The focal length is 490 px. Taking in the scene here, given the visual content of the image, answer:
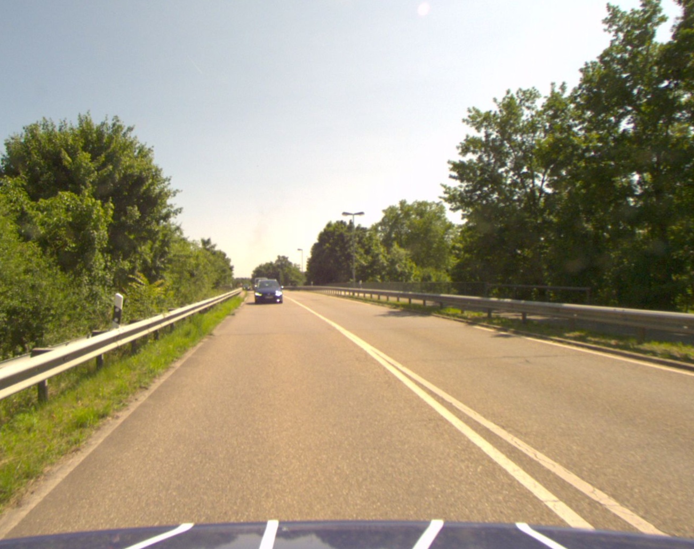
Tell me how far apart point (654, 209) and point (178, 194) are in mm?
14621

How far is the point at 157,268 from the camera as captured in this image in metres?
18.0

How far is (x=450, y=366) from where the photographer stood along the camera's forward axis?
30.8ft

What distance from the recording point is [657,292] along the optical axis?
752 inches

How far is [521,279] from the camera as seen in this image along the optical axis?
23.9 metres

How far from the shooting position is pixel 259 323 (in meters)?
17.2

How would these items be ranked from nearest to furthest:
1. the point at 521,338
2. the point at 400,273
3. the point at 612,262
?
1. the point at 521,338
2. the point at 612,262
3. the point at 400,273

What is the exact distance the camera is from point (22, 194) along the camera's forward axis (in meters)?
10.6

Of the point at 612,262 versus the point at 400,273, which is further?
the point at 400,273

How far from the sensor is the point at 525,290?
930 inches

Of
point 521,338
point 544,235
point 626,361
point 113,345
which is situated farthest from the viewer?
point 544,235

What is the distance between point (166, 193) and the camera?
14.7m

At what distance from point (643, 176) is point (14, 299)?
17.0m

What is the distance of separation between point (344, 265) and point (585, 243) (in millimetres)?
58707

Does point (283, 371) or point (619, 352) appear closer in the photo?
point (283, 371)

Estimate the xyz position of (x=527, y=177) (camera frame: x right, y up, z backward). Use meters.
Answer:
(8.02, 4.46, -24.00)

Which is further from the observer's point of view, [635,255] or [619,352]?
[635,255]

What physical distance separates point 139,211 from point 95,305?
486cm

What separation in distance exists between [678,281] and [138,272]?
56.8 ft

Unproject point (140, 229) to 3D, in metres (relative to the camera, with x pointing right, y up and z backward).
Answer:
(-6.94, 1.48, -15.26)

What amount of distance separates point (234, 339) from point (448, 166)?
15.5 m

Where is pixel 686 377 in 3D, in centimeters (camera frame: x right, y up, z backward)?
(497, -155, -817)

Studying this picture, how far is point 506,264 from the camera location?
24.5 metres
